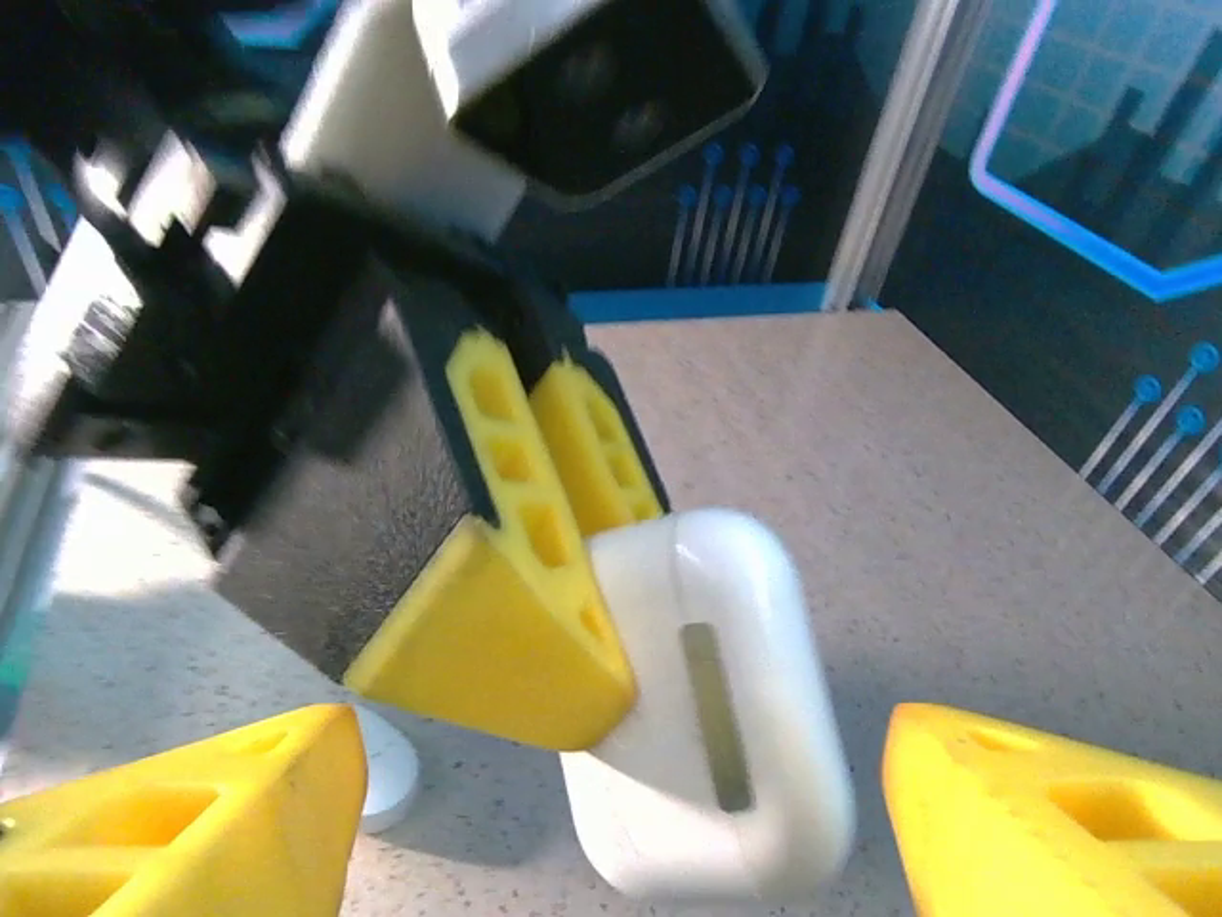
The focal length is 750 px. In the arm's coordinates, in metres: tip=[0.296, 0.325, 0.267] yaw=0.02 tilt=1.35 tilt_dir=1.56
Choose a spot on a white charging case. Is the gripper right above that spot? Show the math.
White charging case: pixel (684, 816)
Spot straight below the gripper: (597, 839)
Error right in the picture ~ 0.012 m
Error up in the picture ~ 0.002 m
Picture right, in the arm's axes = (cos(yaw), sin(yaw)) = (cos(0.02), sin(0.02)) = (1.000, 0.020)
Picture up, in the arm's axes = (-sin(yaw), cos(yaw)) = (-0.020, 1.000)
Move = error right * picture right + error up * picture up = 0.012 * (1.000, 0.020) + 0.002 * (-0.020, 1.000) = (0.012, 0.002) m
Target = tip + move = (0.296, 0.325) + (0.012, 0.002) = (0.308, 0.327) m
Length of the move = sqrt(0.012**2 + 0.002**2) = 0.012 m
Lined up (within 0.02 m)? 0.012 < 0.02, so yes
